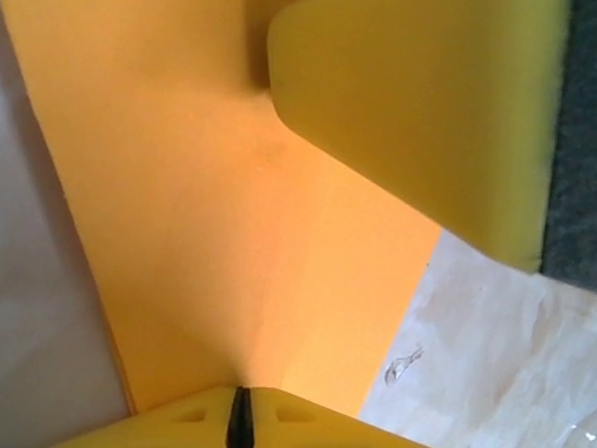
The paper near (174,170) and the spot at pixel (91,252) sit about 1.5 cm from each other.
The spot at pixel (22,156) appears at a camera distance of 5.9 cm.
From where the picture was taken, the spot at pixel (277,334) is about 9.6 cm away.
By my estimate, the paper near (174,170) is 7.2 cm from the camera.
